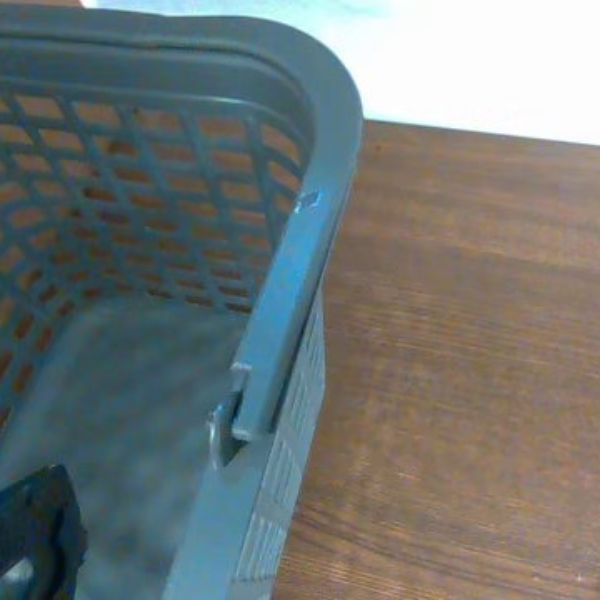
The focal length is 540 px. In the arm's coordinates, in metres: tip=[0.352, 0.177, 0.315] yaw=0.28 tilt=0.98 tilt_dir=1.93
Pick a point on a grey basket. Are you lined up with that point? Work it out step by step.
Grey basket: pixel (84, 164)
Where the gripper would land if lowered straight down: (394, 578)
Gap right in the image ≈ -0.187 m
Gap up in the image ≈ 0.230 m
Image right, in the arm's axes = (cos(yaw), sin(yaw)) = (cos(0.28), sin(0.28)) = (0.961, 0.276)
Image up, in the arm's axes = (-sin(yaw), cos(yaw)) = (-0.276, 0.961)
Move = gap right × image right + gap up × image up = -0.187 × (0.961, 0.276) + 0.230 × (-0.276, 0.961) = (-0.243, 0.169) m
Goal = tip + move = (0.352, 0.177) + (-0.243, 0.169) = (0.109, 0.346) m
Length of the move = √((-0.243)² + 0.169²) = 0.296 m
Lined up (within 0.02 m)? 0.296 ≥ 0.02, so no
